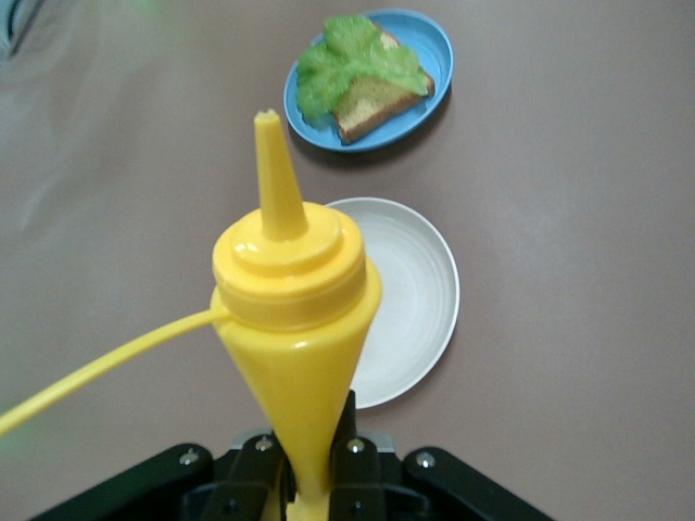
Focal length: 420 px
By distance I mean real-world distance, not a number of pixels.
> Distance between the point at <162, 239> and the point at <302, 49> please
Somewhere around 30.6 cm.
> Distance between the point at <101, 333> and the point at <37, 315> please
Somewhere around 11.7 cm.
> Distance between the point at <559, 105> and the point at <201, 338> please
Somewhere around 43.5 cm.
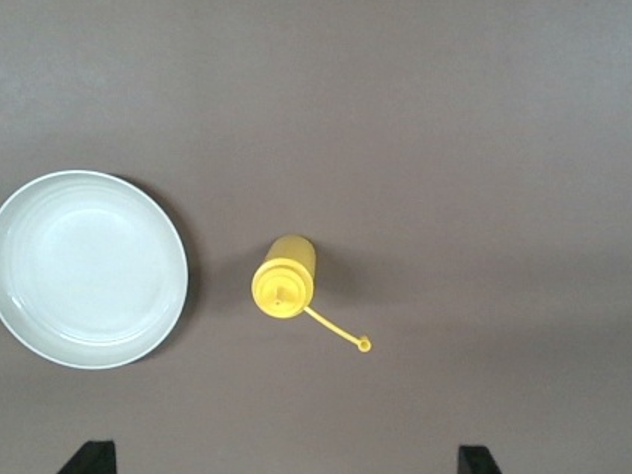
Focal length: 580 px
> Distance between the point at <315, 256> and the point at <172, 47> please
Somewhere around 24.2 cm.
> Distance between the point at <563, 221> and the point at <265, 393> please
Somewhere around 35.3 cm.
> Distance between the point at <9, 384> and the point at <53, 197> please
Somewhere around 21.0 cm.
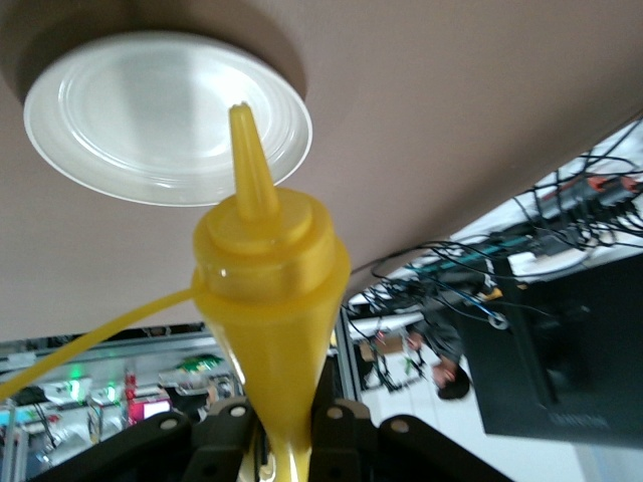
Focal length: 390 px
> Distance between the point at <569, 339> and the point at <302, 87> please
Somewhere around 109.7 cm.
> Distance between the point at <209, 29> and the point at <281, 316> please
Somewhere around 21.5 cm.
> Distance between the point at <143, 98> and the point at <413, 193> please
Somewhere around 33.9 cm.
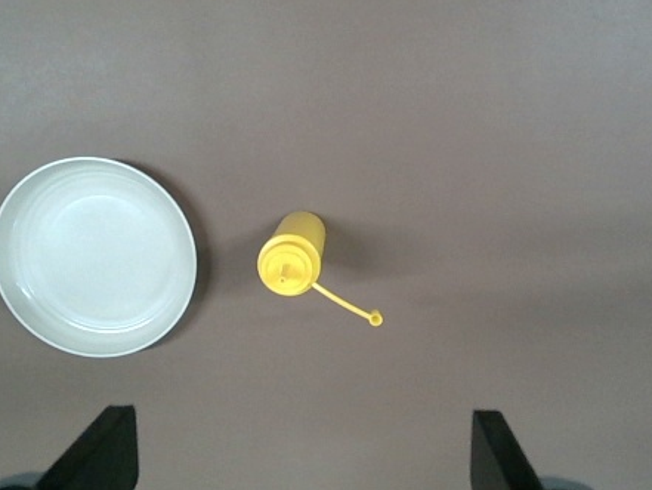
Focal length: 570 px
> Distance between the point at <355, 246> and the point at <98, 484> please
Somewhere around 45.0 cm.
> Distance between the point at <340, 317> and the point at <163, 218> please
Somewhere around 20.3 cm.
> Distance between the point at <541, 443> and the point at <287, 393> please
Somewhere around 27.6 cm.
